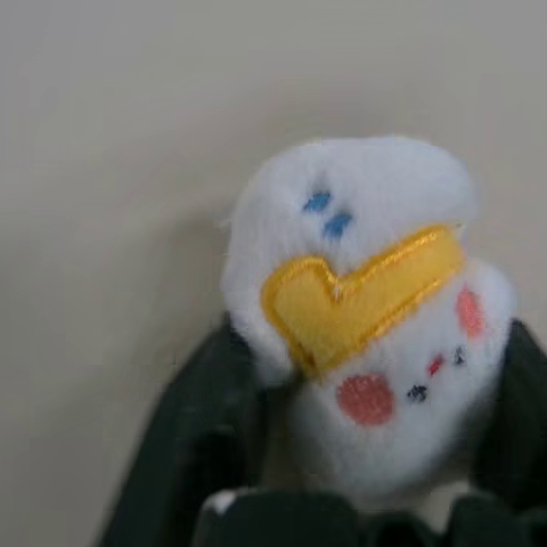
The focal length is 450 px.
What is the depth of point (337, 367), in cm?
7.4
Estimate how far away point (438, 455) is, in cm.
7.5
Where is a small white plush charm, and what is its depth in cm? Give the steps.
Location: (356, 293)
Edges: (310, 144), (438, 478)
Apparent size = sqrt((438 - 310)^2 + (478 - 144)^2) = 358 px
True size: about 6.5 cm
Depth = focal length * true size / apparent size = 450 * 6.5 / 358 = 8.2 cm
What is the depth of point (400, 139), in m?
0.088
